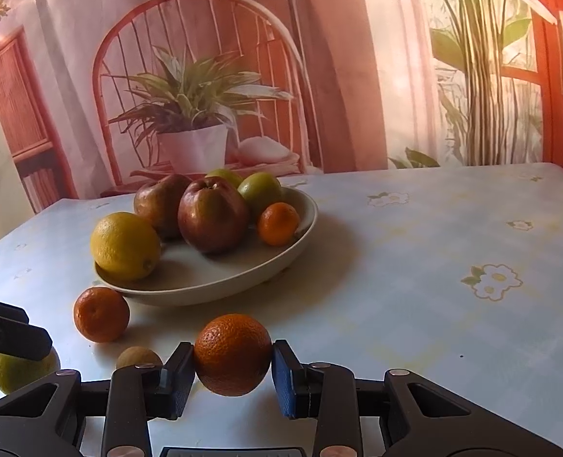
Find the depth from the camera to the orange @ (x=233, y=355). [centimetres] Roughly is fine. 12
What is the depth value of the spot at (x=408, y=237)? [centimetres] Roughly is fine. 28
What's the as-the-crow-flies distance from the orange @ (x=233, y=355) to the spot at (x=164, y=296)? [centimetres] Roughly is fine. 11
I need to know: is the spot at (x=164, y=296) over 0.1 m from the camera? yes
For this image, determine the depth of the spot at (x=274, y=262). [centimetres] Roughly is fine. 23
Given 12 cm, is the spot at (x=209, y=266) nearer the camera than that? no
